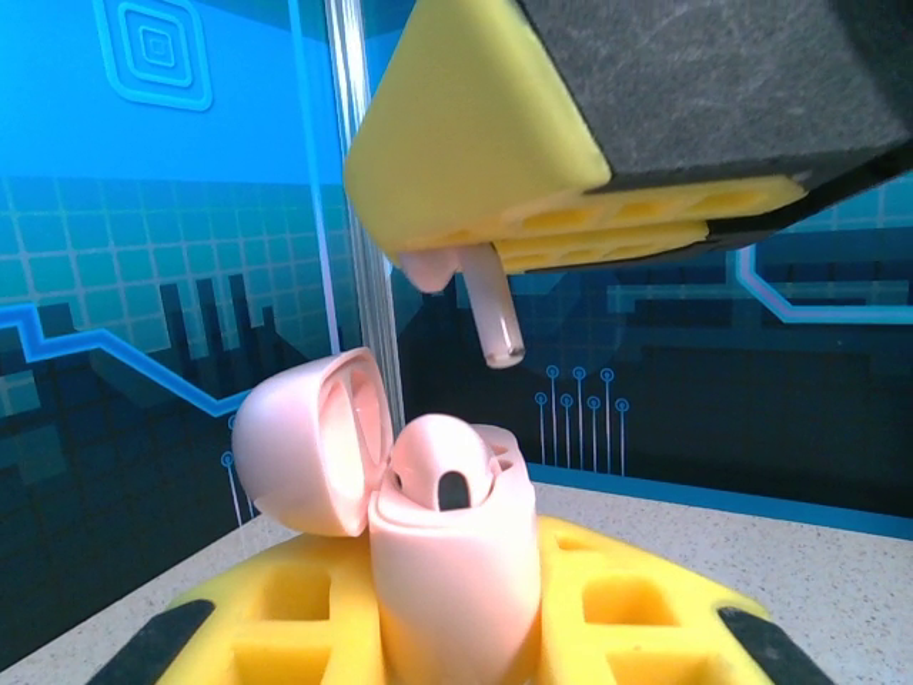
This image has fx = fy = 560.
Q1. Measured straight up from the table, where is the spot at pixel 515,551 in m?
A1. 0.285 metres

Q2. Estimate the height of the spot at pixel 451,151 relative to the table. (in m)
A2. 0.329 metres

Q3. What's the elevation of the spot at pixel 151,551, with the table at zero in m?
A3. 0.028 metres

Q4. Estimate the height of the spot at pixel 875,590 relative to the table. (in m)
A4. 0.000 metres

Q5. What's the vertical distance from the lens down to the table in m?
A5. 0.318 metres

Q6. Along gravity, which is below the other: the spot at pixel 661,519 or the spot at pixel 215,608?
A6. the spot at pixel 661,519

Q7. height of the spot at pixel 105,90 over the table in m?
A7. 0.484 metres

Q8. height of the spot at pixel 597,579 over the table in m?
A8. 0.276 metres

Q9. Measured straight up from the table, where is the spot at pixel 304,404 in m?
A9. 0.301 metres

